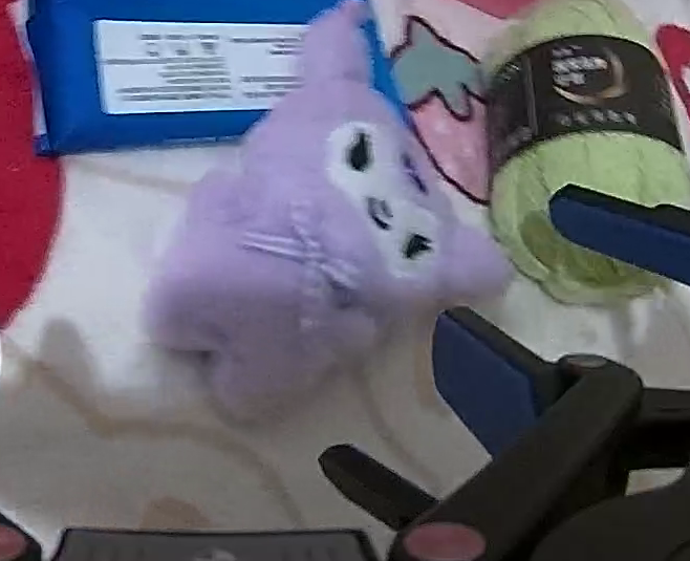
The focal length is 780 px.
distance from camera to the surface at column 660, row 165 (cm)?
26.3 centimeters
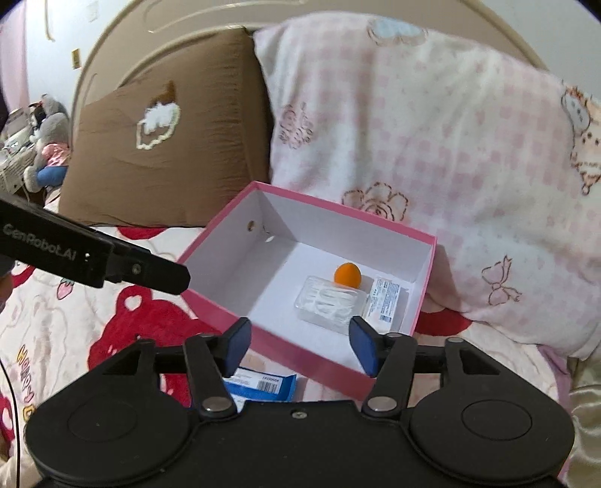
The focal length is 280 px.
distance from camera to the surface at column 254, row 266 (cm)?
44.8 centimeters
